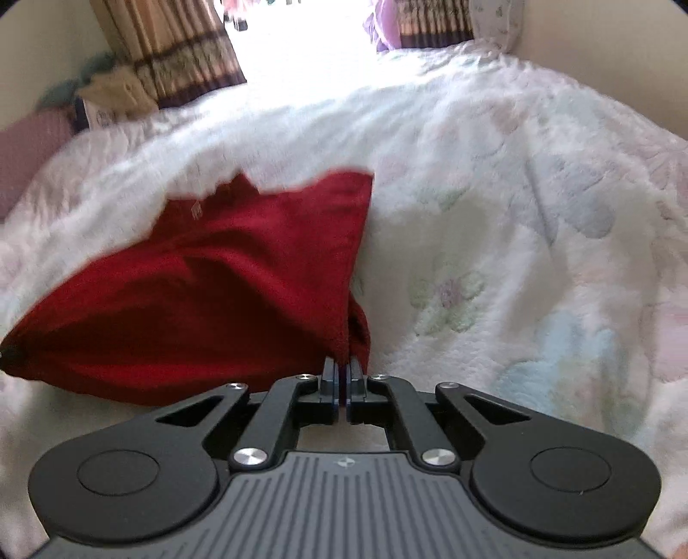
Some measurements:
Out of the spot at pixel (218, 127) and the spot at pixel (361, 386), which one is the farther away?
the spot at pixel (218, 127)

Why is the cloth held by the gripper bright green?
It isn't green; it's red.

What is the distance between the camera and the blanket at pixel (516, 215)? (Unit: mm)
264 mm

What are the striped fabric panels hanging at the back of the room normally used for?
They are curtains, normally used to cover a window and block light.

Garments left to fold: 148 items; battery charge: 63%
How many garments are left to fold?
148 items

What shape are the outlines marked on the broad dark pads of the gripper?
The outlines on the pads are round.

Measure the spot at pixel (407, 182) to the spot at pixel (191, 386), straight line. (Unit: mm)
283 mm

